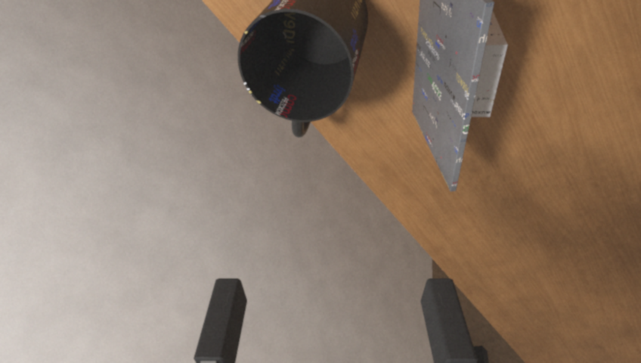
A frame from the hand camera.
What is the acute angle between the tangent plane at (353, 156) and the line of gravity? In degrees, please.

90 degrees.

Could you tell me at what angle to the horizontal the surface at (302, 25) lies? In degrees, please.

0 degrees.

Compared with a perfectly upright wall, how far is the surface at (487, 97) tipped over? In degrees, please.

90 degrees.

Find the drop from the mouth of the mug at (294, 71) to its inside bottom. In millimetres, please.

94 mm.

